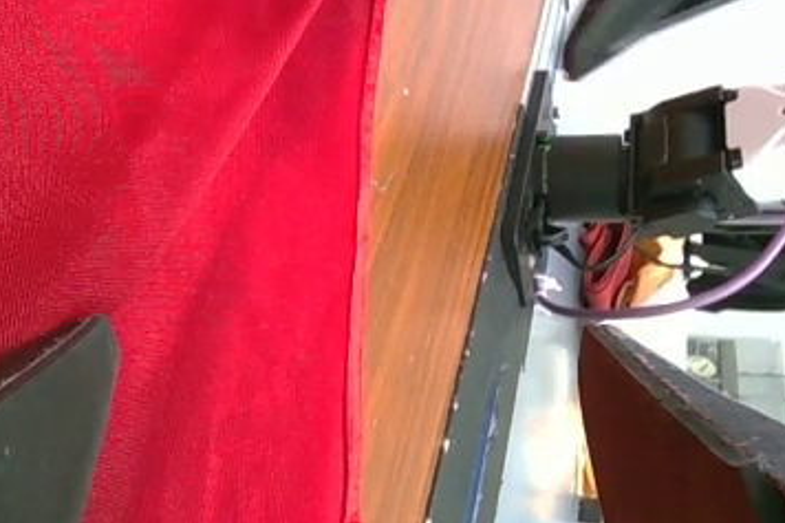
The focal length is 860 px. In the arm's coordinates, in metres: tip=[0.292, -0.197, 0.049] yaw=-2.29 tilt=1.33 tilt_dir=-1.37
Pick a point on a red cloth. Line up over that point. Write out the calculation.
Red cloth: pixel (25, 56)
Going straight down, the gripper lands at: (107, 326)
Gap right in the picture ≈ -0.024 m
Gap up in the picture ≈ 0.048 m
Picture right, in the arm's axes = (cos(yaw), sin(yaw)) = (cos(-2.29), sin(-2.29)) = (-0.659, -0.752)
Picture up, in the arm's axes = (-sin(yaw), cos(yaw)) = (0.752, -0.659)
Move = gap right × picture right + gap up × picture up = -0.024 × (-0.659, -0.752) + 0.048 × (0.752, -0.659) = (0.052, -0.014) m
New position = tip + move = (0.292, -0.197) + (0.052, -0.014) = (0.344, -0.211) m
Length of the move = √(0.052² + (-0.014)²) = 0.054 m
Lined up before the move (within 0.02 m)? 0.054 ≥ 0.02, so no
